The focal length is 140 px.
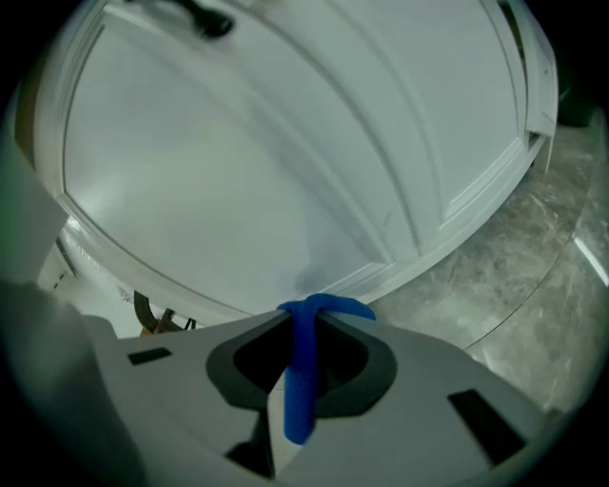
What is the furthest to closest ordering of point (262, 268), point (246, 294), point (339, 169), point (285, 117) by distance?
point (246, 294) > point (262, 268) > point (339, 169) > point (285, 117)

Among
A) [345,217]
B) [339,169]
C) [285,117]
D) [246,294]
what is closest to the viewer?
[285,117]

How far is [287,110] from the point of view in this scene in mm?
63

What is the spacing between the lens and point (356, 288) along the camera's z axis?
0.183 m

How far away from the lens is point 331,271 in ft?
0.527

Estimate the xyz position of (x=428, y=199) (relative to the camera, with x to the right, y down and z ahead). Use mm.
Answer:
(116, -40, 108)

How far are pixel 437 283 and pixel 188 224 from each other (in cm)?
46.1

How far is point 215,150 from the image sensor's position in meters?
0.071

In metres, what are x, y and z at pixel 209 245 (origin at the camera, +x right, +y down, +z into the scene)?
(-0.087, 0.004, 0.117)

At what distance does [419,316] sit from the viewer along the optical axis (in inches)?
10.55

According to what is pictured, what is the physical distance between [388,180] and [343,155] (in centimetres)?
4.2

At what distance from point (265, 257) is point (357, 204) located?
0.095 m

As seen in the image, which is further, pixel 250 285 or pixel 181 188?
pixel 250 285

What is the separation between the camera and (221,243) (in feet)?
0.386

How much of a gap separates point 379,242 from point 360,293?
9.2cm

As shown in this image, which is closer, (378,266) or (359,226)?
(359,226)

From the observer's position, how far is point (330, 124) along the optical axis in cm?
6.9

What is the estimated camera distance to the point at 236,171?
0.267ft

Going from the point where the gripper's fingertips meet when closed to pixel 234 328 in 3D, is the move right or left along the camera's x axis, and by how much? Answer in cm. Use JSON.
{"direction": "left", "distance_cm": 3.2}

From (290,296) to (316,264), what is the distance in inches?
2.75

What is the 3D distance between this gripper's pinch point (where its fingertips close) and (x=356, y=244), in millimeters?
81

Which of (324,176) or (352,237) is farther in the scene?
(352,237)

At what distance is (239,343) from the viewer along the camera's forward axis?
0.054m

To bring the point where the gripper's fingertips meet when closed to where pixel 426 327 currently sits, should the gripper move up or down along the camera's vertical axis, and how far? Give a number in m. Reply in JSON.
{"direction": "down", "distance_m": 0.151}

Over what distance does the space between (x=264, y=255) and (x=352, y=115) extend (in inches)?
5.07

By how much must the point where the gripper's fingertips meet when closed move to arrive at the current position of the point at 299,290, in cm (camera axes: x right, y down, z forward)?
(-0.1, 1.1, 7.3)

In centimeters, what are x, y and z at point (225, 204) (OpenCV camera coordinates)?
(-5.9, -2.7, 9.5)
